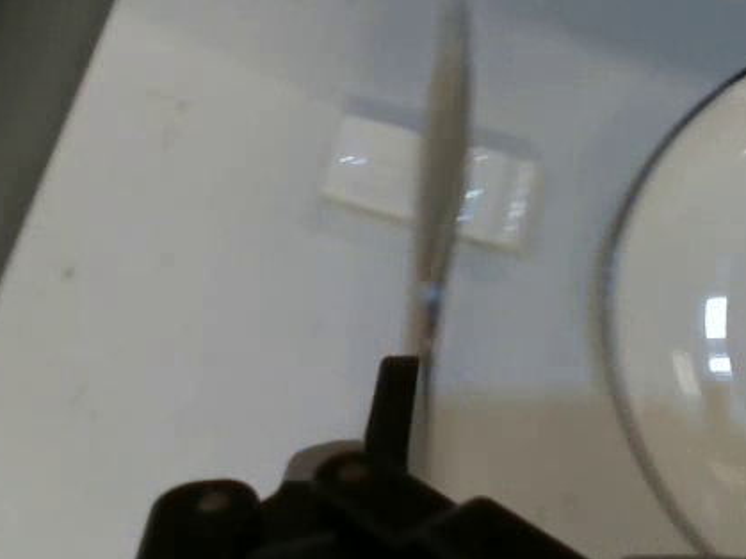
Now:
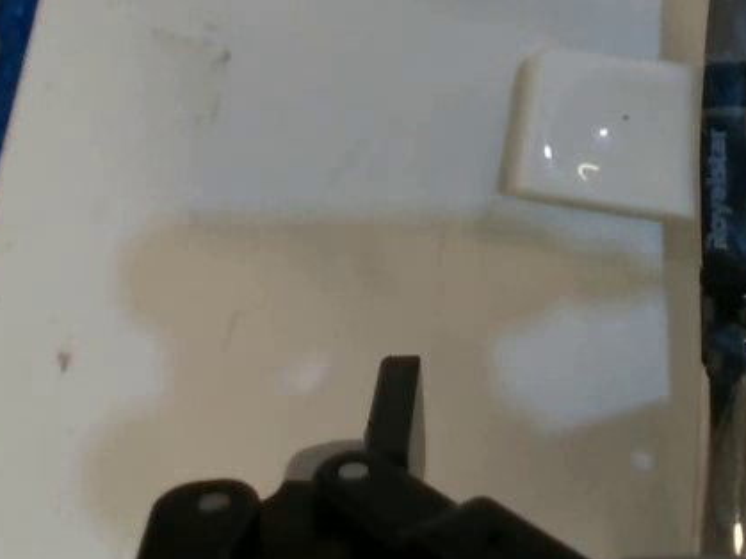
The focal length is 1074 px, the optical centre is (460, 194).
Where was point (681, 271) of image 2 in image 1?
[414, 257]
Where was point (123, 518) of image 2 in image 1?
[81, 372]
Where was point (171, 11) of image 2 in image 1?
[159, 78]
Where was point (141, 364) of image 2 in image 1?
[107, 280]
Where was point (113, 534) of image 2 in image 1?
[73, 381]
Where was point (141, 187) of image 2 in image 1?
[125, 177]
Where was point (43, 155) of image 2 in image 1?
[76, 154]
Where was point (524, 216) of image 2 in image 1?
[331, 215]
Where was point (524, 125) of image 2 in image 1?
[327, 157]
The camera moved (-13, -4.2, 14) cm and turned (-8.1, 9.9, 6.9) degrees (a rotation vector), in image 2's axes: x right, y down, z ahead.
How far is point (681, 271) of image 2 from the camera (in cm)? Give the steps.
Same point in image 1: (414, 257)
Lens distortion: small
Without the rotation = (414, 257) rotated by (8.1, -9.9, -6.9) degrees = (224, 121)
Parallax in x = 224 - 681 = -457 px
Pixels from centre = 224 - 460 = -236 px
Depth = (focal length * move right - pixels from centre * move ahead) / parallax = (1074 * (-13) - (-236) * 14) / (-457) = (-13962 - (-3304)) / (-457) = -10658 / (-457) = 23.3 cm
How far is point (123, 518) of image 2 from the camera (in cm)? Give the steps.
Same point in image 1: (81, 372)
Lens distortion: small
Without the rotation = (81, 372) rotated by (8.1, -9.9, -6.9) degrees = (-117, 285)
Parallax in x = -117 - 123 = -240 px
Pixels from centre = -117 - 460 = -577 px
Depth = (focal length * move right - pixels from centre * move ahead) / parallax = (1074 * (-13) - (-577) * 14) / (-240) = (-13962 - (-8078)) / (-240) = -5884 / (-240) = 24.5 cm
